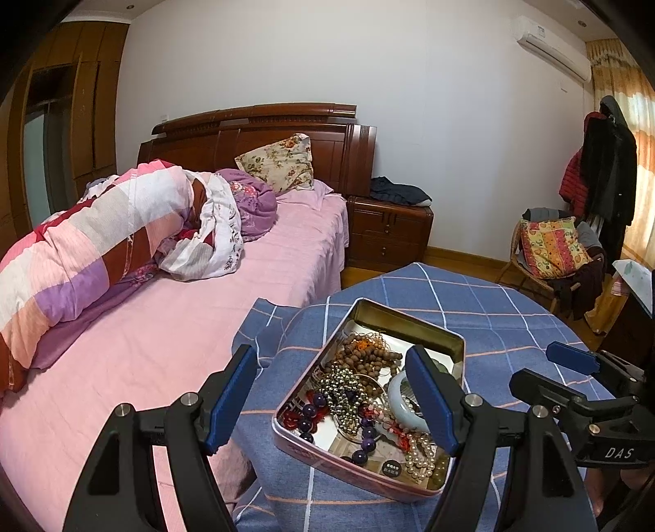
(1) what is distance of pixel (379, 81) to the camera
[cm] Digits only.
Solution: 132.6
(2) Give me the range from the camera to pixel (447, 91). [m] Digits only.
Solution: 1.275
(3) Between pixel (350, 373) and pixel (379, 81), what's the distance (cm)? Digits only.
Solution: 188.0
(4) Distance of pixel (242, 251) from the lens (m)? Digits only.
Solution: 0.827
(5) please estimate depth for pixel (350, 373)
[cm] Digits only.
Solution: 24.0
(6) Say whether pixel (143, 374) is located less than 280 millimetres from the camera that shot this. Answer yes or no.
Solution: no
